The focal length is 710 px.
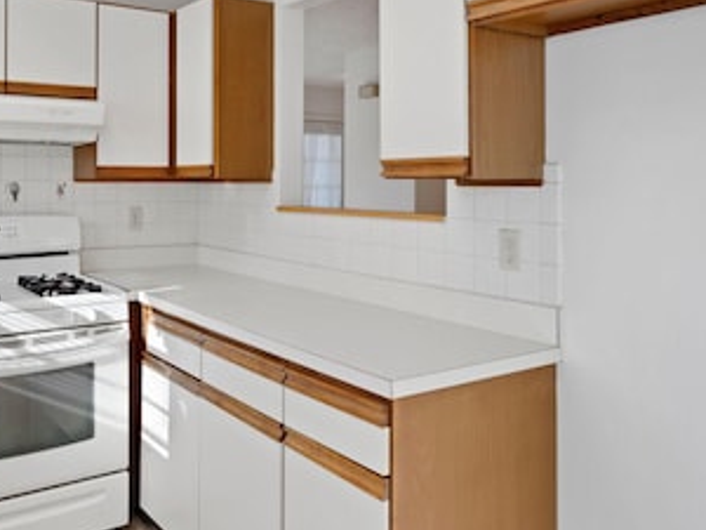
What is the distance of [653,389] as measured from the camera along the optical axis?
187 cm

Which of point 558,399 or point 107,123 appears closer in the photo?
point 558,399

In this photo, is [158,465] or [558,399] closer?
[558,399]

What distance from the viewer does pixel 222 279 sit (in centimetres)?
310

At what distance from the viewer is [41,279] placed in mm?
2847

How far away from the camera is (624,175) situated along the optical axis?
6.22 ft

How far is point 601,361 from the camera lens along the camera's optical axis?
196 cm

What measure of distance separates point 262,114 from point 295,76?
0.73 ft

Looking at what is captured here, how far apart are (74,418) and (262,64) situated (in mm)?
1635

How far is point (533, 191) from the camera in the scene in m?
2.07

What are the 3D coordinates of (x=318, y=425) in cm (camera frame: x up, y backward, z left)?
(-40, -181, 10)

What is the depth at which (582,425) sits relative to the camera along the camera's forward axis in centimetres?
201

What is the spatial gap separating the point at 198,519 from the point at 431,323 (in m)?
1.02

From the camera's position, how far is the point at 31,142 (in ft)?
9.48

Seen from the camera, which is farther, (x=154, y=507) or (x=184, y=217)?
(x=184, y=217)

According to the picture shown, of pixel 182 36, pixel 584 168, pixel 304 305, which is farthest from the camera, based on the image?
pixel 182 36

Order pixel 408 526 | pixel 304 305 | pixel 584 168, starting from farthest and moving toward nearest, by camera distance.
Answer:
pixel 304 305 > pixel 584 168 > pixel 408 526

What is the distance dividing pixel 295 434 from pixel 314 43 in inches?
147

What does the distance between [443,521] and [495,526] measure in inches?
8.1

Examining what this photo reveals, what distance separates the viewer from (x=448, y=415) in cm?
174

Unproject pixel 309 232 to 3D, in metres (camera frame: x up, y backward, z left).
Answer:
(0.14, -2.89, 0.19)

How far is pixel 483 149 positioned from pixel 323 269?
107 centimetres

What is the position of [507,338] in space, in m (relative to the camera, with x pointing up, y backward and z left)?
(-0.20, -2.11, -0.41)
